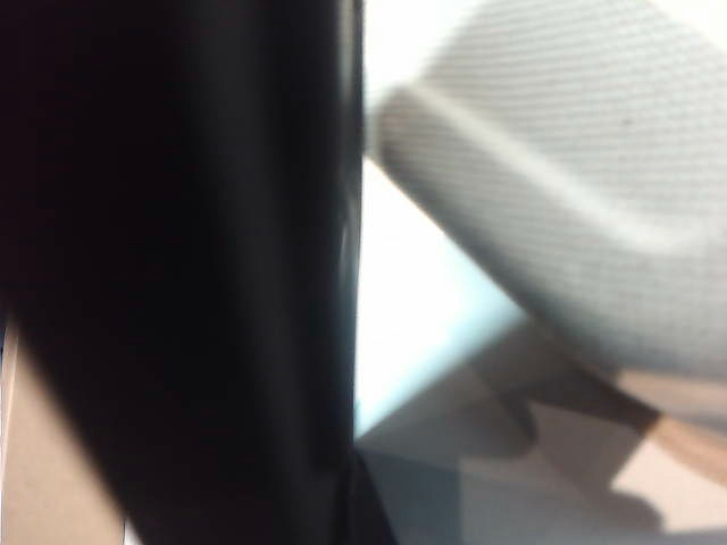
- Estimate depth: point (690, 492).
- 9.2cm
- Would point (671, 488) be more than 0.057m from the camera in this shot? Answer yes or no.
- Yes
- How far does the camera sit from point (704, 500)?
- 9.0cm
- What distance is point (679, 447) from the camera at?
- 9.4cm
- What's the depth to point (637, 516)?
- 9.8cm
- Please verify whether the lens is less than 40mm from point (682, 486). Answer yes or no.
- No
